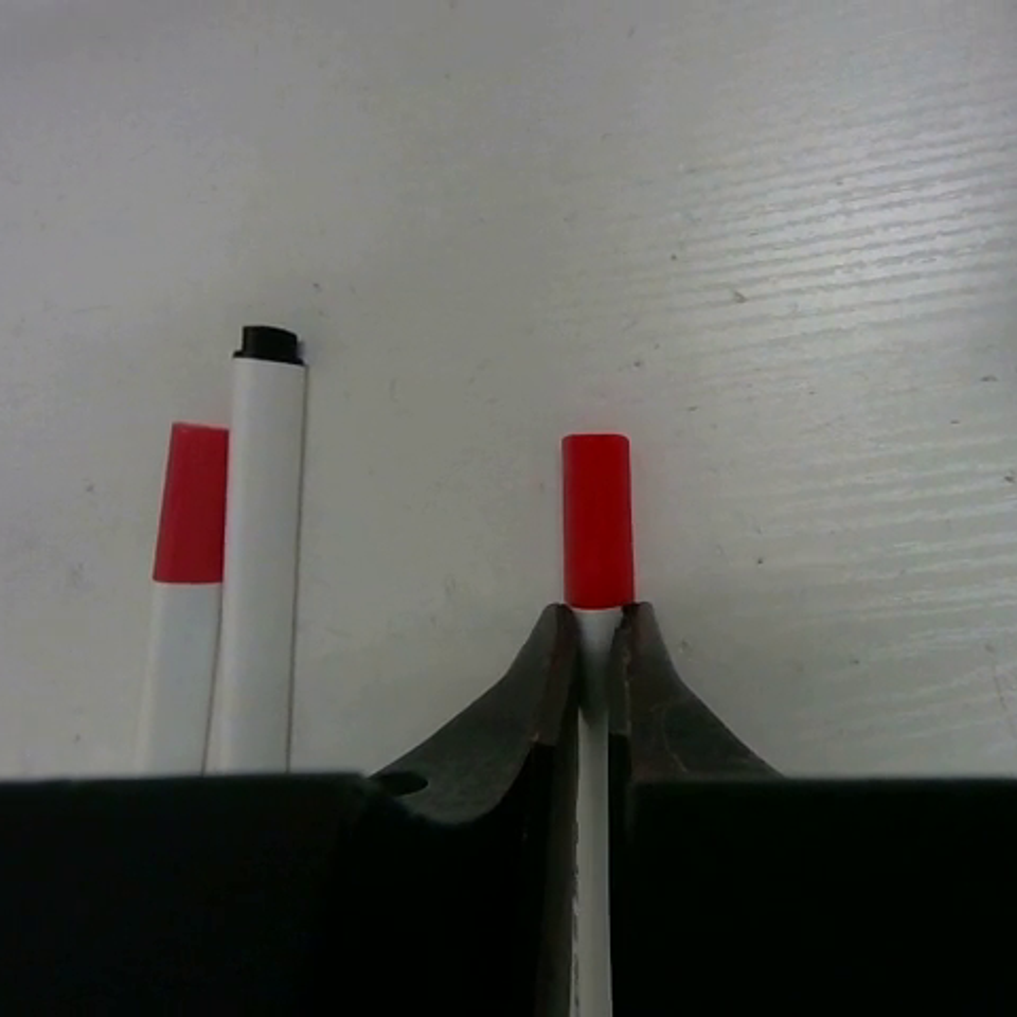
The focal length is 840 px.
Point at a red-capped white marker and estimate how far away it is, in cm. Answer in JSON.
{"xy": [187, 577], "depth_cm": 15.7}
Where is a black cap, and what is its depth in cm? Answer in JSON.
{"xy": [272, 344], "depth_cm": 15.5}
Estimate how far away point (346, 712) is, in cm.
16.2
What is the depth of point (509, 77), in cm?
15.2
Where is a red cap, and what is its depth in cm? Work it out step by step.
Position in the image: (191, 530)
Edge pixels: (186, 584), (196, 423)
Apparent size = √((196 - 186)² + (584 - 423)²) = 161 px
True size ≈ 3.0 cm
Distance = focal length · true size / apparent size = 840 · 3.0 / 161 = 15.7 cm
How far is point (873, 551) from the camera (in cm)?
14.6
